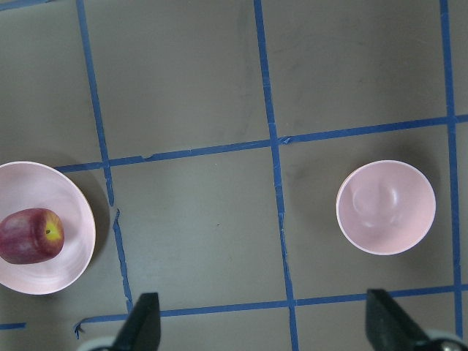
Compared with the jaws, the bowl @ (385,207) is off to the right.
To be level with the bowl @ (385,207), the gripper must still advance 30.7 cm.
Distance from the fingertips to the apple @ (31,235): 38.2 cm.
